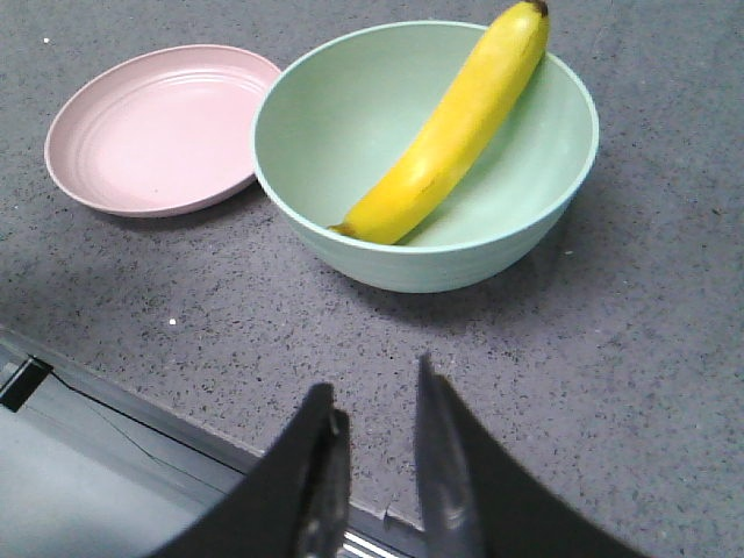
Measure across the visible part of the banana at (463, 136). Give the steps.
Physical span ≈ 3.9 cm
Opposite edges: (433, 113), (481, 150)
Span in the image = √((481 − 433)² + (150 − 113)²) = 61 px
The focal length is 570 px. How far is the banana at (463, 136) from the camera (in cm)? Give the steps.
Depth = focal length × physical span / span in the image = 570 × 3.9 / 61 = 36.4 cm
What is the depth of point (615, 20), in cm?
53.8
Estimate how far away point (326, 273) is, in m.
0.388
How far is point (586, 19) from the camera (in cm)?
54.3
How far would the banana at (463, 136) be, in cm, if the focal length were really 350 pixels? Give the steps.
Depth = focal length × physical span / span in the image = 350 × 3.9 / 61 = 22.4 cm
